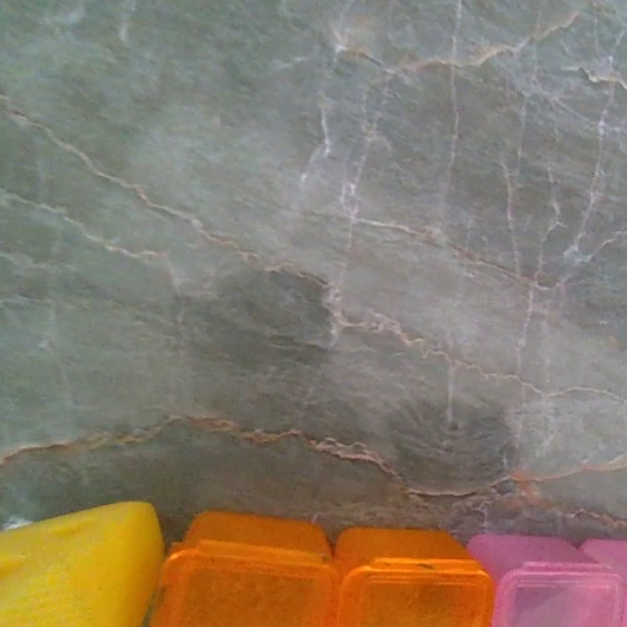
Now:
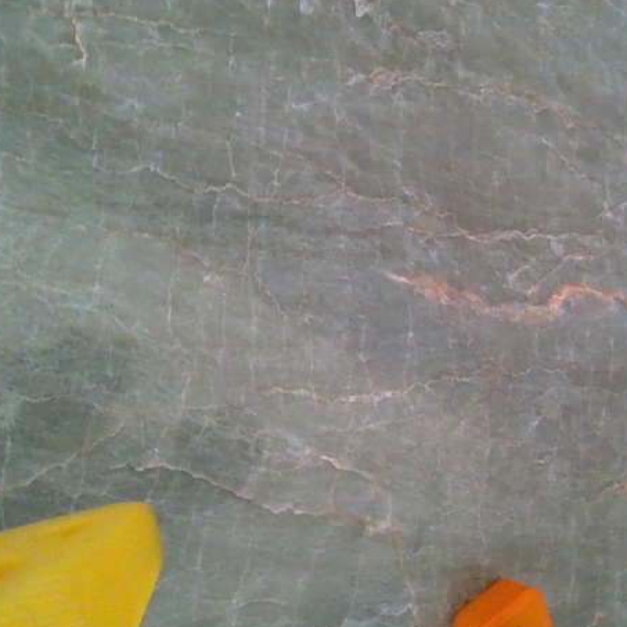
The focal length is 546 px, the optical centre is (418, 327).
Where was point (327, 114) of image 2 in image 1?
out of view
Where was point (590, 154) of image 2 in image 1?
out of view
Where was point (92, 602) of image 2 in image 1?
on the gripper
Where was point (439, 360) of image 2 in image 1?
out of view
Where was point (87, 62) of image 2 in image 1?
out of view
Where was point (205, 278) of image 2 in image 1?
out of view
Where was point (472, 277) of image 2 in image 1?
out of view
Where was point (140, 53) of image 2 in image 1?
out of view
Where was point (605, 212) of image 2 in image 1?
out of view
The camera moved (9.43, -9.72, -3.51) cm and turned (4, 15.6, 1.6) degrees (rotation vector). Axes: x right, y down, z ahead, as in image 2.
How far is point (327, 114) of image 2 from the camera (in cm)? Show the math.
In image 1: out of view, so can't triangulate
Estimated depth ≈ 21.9 cm
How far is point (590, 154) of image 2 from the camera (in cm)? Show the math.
In image 1: out of view, so can't triangulate
Estimated depth ≈ 30.1 cm
